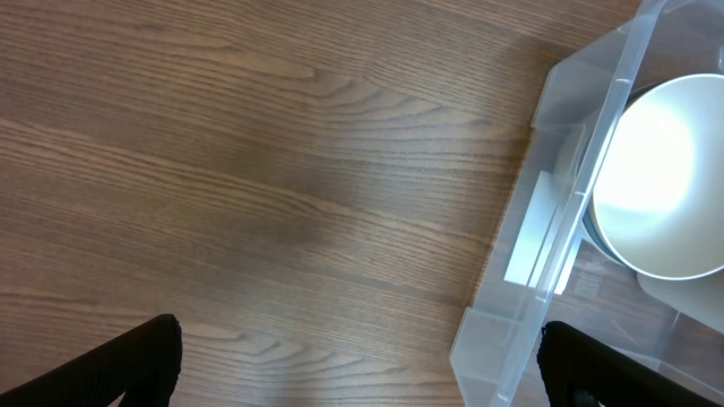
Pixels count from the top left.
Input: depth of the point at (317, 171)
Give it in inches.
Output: 14.7 inches.
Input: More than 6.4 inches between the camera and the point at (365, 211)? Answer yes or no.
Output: yes
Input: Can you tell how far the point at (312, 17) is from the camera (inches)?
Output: It's 13.9 inches away.
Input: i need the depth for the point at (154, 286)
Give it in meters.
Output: Its depth is about 0.379 meters.
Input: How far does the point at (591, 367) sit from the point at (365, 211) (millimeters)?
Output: Approximately 312 millimeters.
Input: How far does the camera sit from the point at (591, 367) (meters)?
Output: Somewhere near 0.075 meters.
